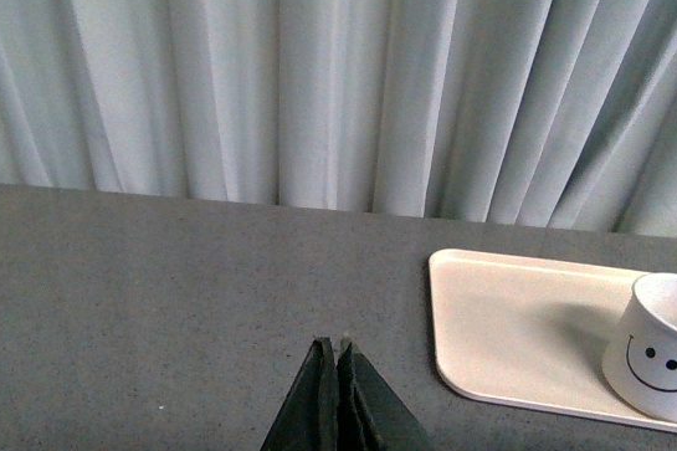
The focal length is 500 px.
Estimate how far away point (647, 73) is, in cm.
53.1
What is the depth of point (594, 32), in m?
0.508
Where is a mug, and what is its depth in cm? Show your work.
Location: (644, 354)
Edge pixels: (643, 276), (643, 411)
Apparent size = 411 - 276 = 135 px
Real size ≈ 10.6 cm
Distance = focal length * real size / apparent size = 500 * 10.6 / 135 = 39.3 cm
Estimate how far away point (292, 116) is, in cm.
62.3
